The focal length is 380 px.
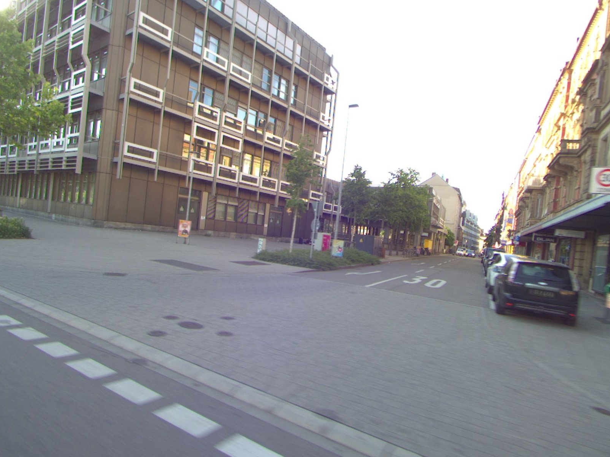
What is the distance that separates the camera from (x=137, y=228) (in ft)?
87.2

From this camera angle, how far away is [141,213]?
2672 cm

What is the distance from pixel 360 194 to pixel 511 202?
201ft

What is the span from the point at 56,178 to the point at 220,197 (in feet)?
40.6

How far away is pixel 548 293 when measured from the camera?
28.4ft

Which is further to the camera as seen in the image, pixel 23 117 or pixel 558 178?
pixel 558 178

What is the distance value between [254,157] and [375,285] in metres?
24.9

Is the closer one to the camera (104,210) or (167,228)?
(104,210)

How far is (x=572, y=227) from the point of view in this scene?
60.6 ft

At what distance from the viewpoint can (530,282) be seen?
8851 mm

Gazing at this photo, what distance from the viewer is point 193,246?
20192 millimetres

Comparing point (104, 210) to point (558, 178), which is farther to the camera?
point (558, 178)

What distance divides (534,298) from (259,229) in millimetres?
29022

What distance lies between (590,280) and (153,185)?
90.0 feet

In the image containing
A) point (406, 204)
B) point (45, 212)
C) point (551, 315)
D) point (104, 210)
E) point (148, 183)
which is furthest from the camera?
point (406, 204)

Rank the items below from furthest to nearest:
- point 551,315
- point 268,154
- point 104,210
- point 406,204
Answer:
point 406,204
point 268,154
point 104,210
point 551,315

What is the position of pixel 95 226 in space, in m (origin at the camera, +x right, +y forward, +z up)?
(-13.71, 24.82, 0.12)

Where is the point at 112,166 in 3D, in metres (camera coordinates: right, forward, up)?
(-12.67, 25.00, 3.94)

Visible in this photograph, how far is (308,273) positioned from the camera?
1473 cm

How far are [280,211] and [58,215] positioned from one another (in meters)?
18.9

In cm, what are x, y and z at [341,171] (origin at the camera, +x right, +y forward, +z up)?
(206, 2109, 303)

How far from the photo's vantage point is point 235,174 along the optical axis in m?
33.3

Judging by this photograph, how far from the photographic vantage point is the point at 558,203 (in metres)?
28.1
